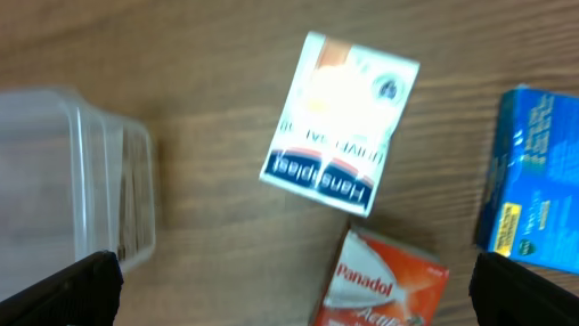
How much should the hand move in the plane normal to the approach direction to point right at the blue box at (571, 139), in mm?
180 right, 28 down
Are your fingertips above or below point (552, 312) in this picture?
above
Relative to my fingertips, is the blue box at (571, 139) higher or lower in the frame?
higher
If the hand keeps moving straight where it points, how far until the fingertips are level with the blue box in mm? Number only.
144
